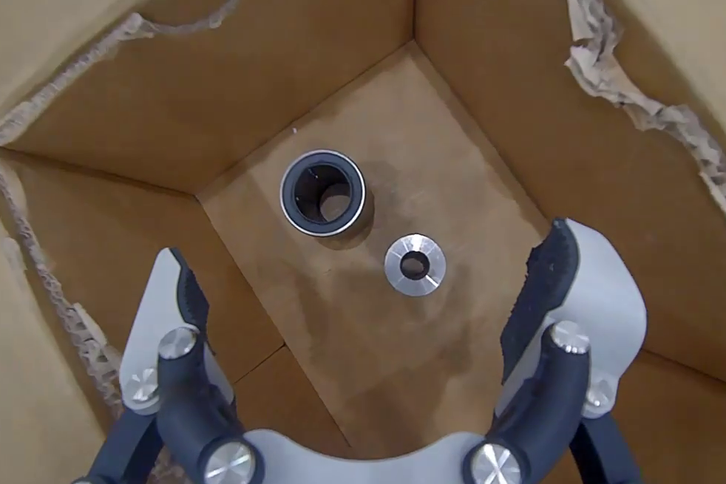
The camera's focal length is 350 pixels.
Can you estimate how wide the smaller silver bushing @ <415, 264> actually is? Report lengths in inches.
Around 1.5 in.
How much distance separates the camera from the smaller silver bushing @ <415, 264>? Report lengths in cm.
Around 22.5 cm.
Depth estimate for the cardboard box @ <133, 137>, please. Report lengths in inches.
Around 7.4 in.
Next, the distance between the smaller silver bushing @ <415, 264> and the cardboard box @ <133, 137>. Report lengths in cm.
Around 17.6 cm.
